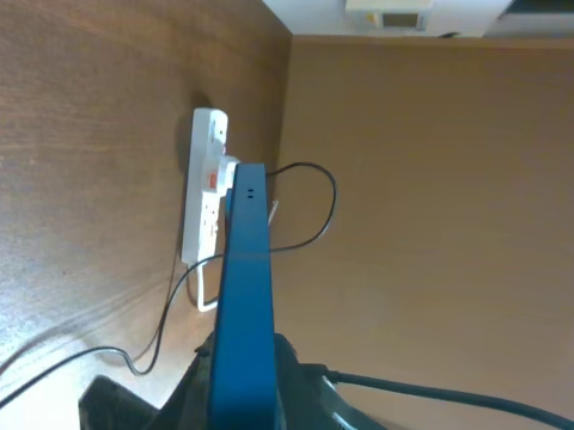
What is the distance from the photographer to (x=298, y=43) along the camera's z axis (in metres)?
0.840

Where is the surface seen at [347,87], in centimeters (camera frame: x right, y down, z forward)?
(12.4, -26.6, 82.2)

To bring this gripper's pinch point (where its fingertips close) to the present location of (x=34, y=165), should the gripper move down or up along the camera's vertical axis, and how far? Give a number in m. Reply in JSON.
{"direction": "up", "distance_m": 0.071}

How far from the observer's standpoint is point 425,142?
2.595 ft

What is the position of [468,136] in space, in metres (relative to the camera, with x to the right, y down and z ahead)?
(0.343, -0.149, 0.767)

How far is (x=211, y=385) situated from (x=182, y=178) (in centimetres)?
44.2

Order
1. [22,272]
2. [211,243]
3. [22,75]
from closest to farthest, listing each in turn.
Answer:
[22,75] → [22,272] → [211,243]

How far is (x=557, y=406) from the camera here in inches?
31.07

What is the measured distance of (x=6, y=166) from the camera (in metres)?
0.249

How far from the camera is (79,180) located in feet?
1.037

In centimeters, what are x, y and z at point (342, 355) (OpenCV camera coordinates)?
(12.6, 32.3, 90.2)

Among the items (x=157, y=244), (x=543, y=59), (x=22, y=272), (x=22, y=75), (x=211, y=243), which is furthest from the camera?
(x=543, y=59)

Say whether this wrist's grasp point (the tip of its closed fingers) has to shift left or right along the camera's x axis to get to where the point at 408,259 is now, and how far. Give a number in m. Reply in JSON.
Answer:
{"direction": "right", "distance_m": 0.259}

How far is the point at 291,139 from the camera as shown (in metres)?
0.873

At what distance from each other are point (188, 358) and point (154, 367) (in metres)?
0.102

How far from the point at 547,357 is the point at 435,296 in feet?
0.737

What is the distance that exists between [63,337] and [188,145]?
0.263 metres

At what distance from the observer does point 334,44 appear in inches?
32.25

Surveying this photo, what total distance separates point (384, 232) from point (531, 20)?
451 millimetres

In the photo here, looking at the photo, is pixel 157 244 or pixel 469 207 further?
pixel 469 207

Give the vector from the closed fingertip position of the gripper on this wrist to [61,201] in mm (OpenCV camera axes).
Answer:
(-174, -45, 206)

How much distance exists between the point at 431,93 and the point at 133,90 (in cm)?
60.4

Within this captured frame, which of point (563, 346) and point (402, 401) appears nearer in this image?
point (563, 346)

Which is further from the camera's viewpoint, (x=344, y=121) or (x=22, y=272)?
(x=344, y=121)

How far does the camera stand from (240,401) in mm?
66

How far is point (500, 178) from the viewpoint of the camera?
761mm

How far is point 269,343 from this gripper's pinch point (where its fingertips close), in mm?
24
